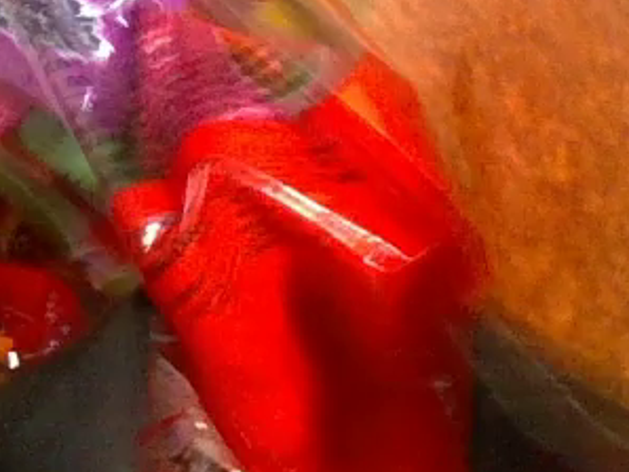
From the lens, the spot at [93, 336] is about 11 centimetres away.
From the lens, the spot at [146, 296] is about 13 centimetres away.
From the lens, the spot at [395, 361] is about 13 centimetres away.
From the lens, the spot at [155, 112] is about 13 centimetres away.
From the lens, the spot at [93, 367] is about 10 centimetres away.
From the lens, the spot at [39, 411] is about 9 centimetres away.
